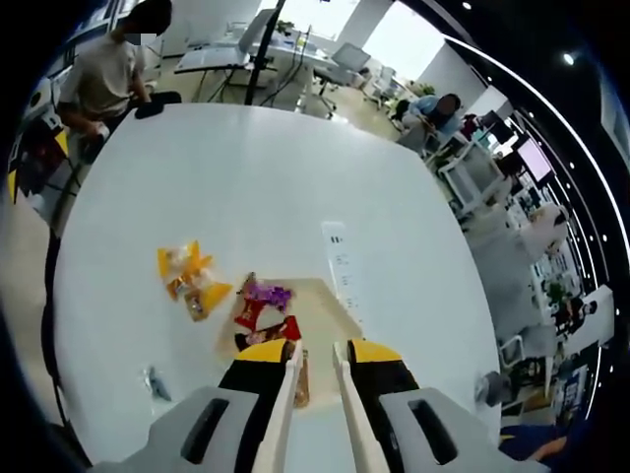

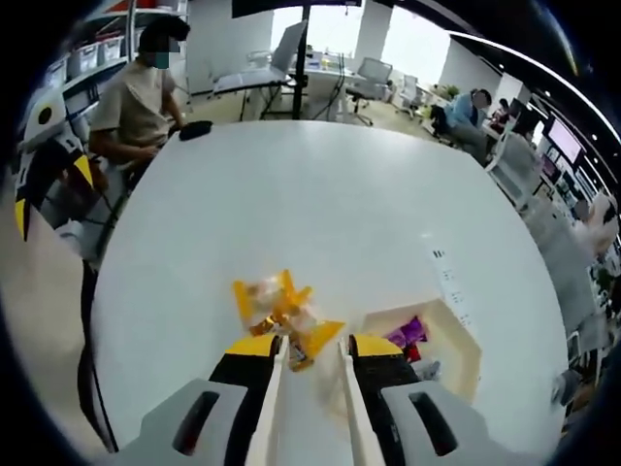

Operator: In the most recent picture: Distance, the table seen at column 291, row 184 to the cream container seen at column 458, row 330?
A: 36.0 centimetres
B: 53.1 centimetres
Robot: A
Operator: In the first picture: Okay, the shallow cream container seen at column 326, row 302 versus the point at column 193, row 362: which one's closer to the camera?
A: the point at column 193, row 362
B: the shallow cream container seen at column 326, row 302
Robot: A
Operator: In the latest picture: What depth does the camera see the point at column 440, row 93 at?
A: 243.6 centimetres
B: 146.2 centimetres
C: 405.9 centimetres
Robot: A
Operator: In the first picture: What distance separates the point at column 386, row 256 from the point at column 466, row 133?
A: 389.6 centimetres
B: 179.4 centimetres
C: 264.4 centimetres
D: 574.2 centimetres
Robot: A
